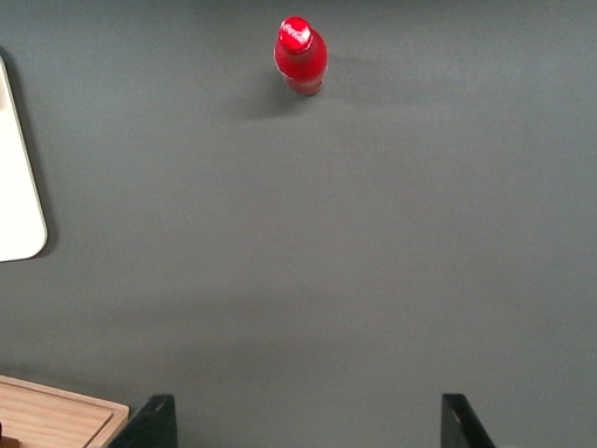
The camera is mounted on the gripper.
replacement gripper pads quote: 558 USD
Input: Which one's nearer, the spot near (22, 418) or the coke bottle near (302, 55)?
Output: coke bottle
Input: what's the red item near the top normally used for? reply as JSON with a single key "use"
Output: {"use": "holding a drink"}
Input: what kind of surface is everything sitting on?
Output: It's a plain, smooth dark grey surface.
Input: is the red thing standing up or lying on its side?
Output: It's standing upright.
Input: is the camera less than 120 cm away from the surface at (364, 68)
Answer yes or no.
Output: Yes.
Input: What's the z-distance of the surface at (302, 376) from the camera? I need it in cm. Number only.
Output: 61.4
Input: Now find how far the coke bottle near (302, 55) is from the spot near (22, 418). I need it in cm. Number only.
Output: 55.4
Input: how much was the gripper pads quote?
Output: 558 USD
